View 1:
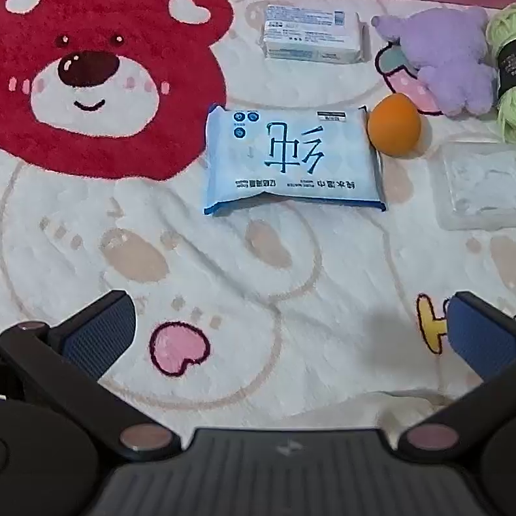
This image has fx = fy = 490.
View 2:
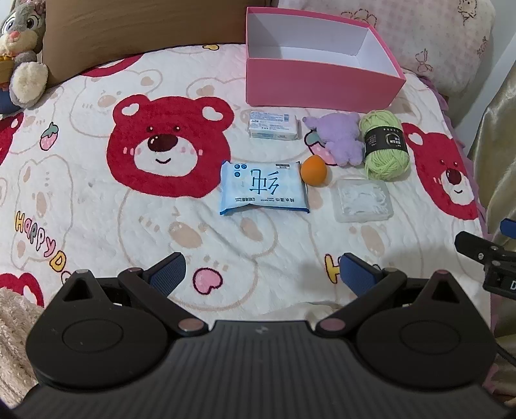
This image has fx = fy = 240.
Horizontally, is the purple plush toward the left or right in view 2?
right
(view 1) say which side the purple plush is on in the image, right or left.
right
